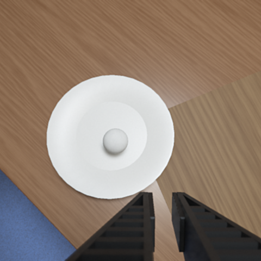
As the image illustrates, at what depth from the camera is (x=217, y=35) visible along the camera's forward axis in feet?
1.68

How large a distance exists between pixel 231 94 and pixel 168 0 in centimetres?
23.8

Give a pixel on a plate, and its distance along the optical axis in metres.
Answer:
(88, 128), 0.460 metres

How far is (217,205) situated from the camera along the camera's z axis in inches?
16.94

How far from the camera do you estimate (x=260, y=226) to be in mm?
421

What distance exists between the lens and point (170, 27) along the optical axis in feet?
1.69

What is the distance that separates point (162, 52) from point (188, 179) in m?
0.25

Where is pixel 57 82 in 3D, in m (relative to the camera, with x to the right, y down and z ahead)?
(-0.137, -0.090, 0.488)

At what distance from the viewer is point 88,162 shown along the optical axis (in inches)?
17.54

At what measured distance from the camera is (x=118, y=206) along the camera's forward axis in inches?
17.07

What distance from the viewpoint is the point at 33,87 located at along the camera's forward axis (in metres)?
0.48

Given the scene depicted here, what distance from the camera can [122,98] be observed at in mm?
470

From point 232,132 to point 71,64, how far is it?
33.1cm

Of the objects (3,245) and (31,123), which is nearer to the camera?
(31,123)

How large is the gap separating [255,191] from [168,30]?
1.142ft

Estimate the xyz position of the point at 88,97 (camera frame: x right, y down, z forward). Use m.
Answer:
(-0.075, -0.060, 0.467)

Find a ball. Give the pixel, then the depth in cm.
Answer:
(115,141), 41.1 cm
